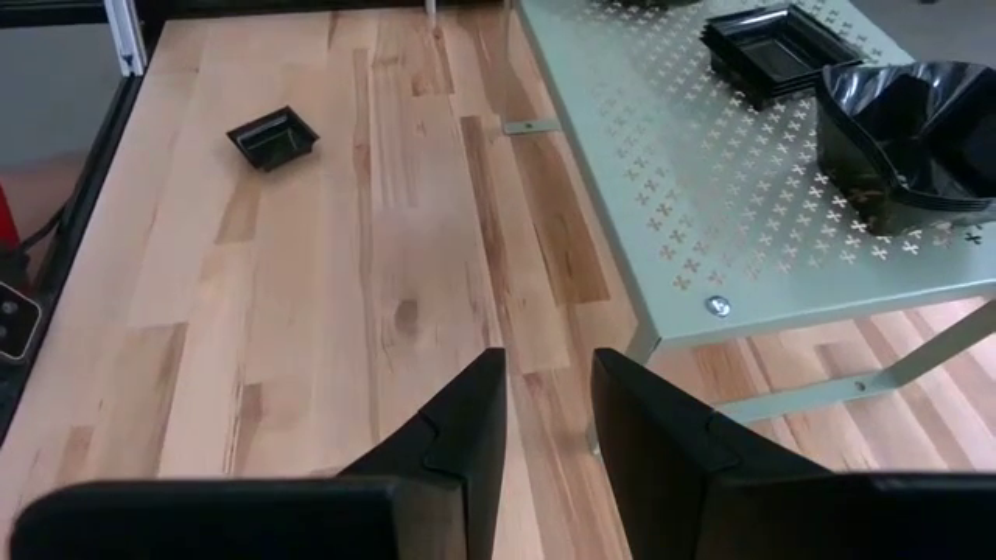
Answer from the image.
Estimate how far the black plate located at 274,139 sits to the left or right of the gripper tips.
Left by 22.2 cm.
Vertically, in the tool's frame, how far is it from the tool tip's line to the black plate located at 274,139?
Up by 1.6 cm.
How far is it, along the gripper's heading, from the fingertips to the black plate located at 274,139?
Approximately 37.1 cm.
